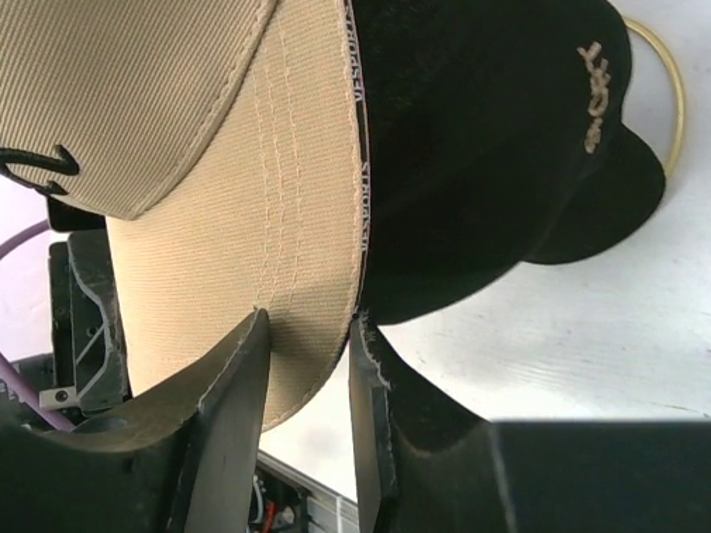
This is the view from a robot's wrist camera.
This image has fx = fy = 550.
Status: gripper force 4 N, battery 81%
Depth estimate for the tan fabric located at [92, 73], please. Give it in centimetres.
13.1
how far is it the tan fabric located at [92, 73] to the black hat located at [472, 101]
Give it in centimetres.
11.0
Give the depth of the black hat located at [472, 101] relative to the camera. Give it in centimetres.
17.4
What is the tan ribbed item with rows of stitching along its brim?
A cap
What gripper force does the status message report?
4 N
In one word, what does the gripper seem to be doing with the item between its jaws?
Grasping
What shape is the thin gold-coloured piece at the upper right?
Curved, like an arc
